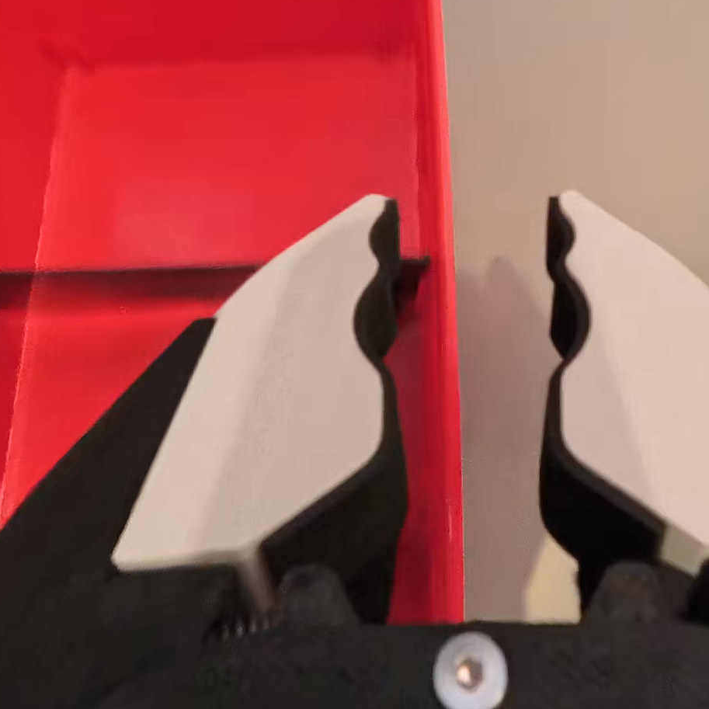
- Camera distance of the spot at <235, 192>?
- ~0.320 m
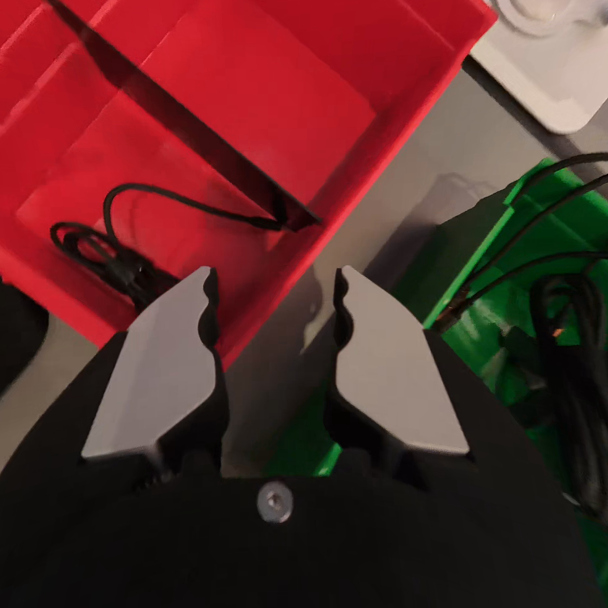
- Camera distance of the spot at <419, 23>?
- ~0.188 m
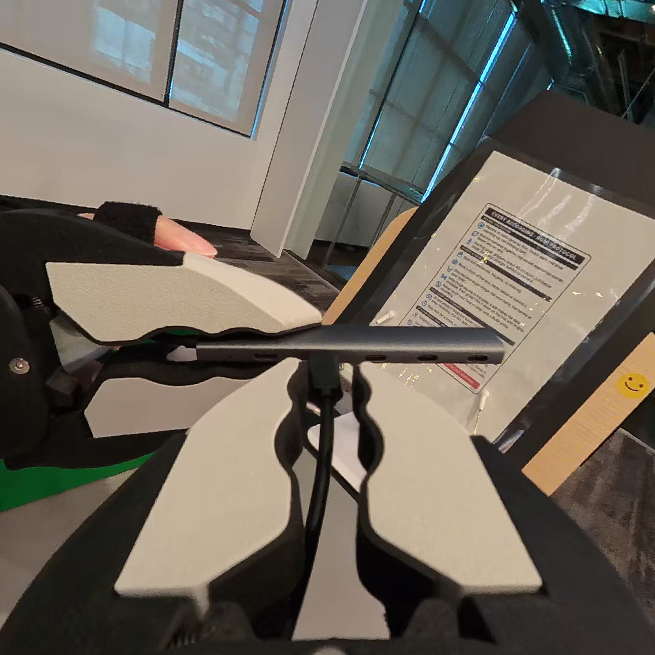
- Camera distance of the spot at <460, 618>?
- ~0.057 m
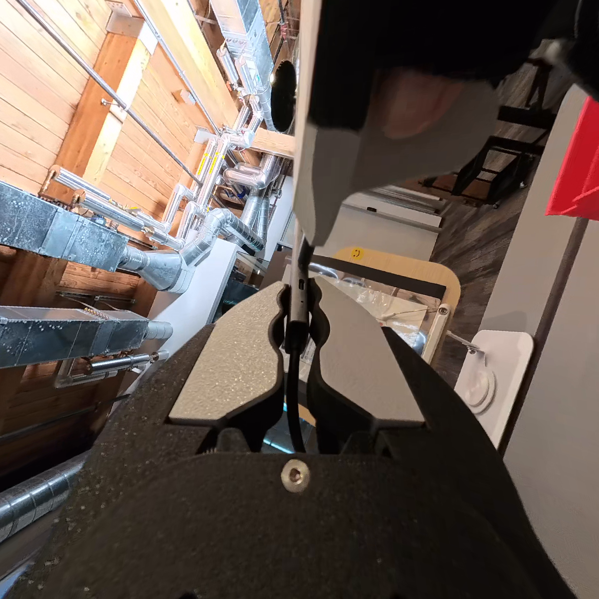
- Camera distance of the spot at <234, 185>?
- ~3.561 m
